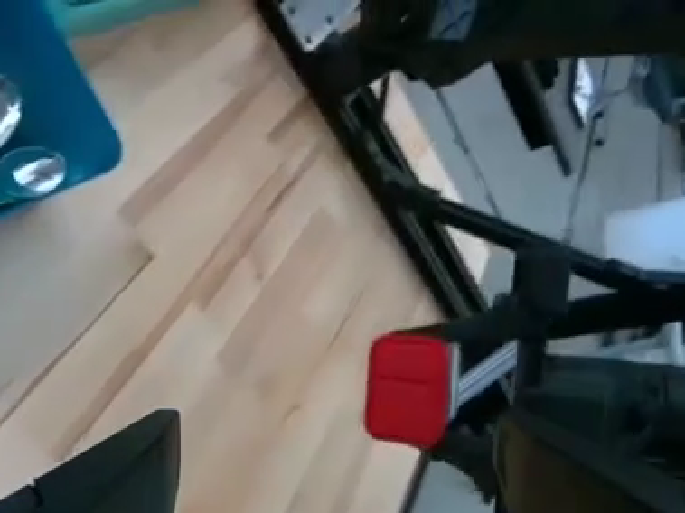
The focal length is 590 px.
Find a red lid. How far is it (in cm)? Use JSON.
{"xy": [412, 360], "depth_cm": 35.2}
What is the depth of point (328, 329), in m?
0.560
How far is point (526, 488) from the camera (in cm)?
9.6
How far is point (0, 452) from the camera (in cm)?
33.0
